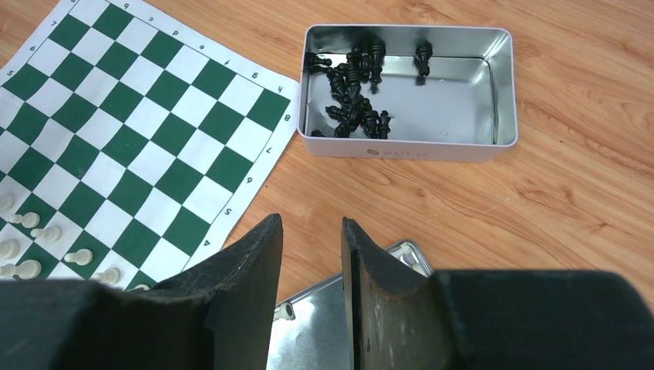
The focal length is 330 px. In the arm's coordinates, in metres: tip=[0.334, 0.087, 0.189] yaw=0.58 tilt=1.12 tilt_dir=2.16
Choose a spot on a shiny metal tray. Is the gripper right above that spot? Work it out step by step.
Shiny metal tray: at (309, 342)
Going straight down, the gripper lands at: (324, 245)
Error right in the picture ≈ -0.014 m
Error up in the picture ≈ -0.087 m
Picture right, in the arm's axes = (cos(yaw), sin(yaw)) = (cos(0.58), sin(0.58)) = (0.836, 0.548)
Picture up, in the arm's axes = (-sin(yaw), cos(yaw)) = (-0.548, 0.836)
Move = error right · picture right + error up · picture up = -0.014 · (0.836, 0.548) + (-0.087) · (-0.548, 0.836) = (0.036, -0.080) m
Target = tip + move = (0.334, 0.087) + (0.036, -0.080) = (0.370, 0.007) m
Length of the move = √(0.036² + (-0.080)²) = 0.088 m
Lined up (within 0.02 m)? 0.088 ≥ 0.02, so no
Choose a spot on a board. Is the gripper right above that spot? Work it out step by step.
Board: at (148, 122)
Going straight down, the gripper lands at: (324, 245)
Error right in the picture ≈ -0.187 m
Error up in the picture ≈ 0.130 m
Picture right, in the arm's axes = (cos(yaw), sin(yaw)) = (cos(0.58), sin(0.58)) = (0.836, 0.548)
Picture up, in the arm's axes = (-sin(yaw), cos(yaw)) = (-0.548, 0.836)
Move = error right · picture right + error up · picture up = -0.187 · (0.836, 0.548) + 0.130 · (-0.548, 0.836) = (-0.228, 0.006) m
Target = tip + move = (0.334, 0.087) + (-0.228, 0.006) = (0.106, 0.093) m
Length of the move = √((-0.228)² + 0.006²) = 0.228 m
Lined up (within 0.02 m)? 0.228 ≥ 0.02, so no
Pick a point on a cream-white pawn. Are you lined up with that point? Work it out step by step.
Cream-white pawn: at (80, 257)
Going straight down, the gripper lands at: (324, 245)
Error right in the picture ≈ -0.238 m
Error up in the picture ≈ -0.011 m
Picture right, in the arm's axes = (cos(yaw), sin(yaw)) = (cos(0.58), sin(0.58)) = (0.836, 0.548)
Picture up, in the arm's axes = (-sin(yaw), cos(yaw)) = (-0.548, 0.836)
Move = error right · picture right + error up · picture up = -0.238 · (0.836, 0.548) + (-0.011) · (-0.548, 0.836) = (-0.193, -0.140) m
Target = tip + move = (0.334, 0.087) + (-0.193, -0.140) = (0.141, -0.053) m
Length of the move = √((-0.193)² + (-0.140)²) = 0.238 m
Lined up (within 0.02 m)? 0.238 ≥ 0.02, so no
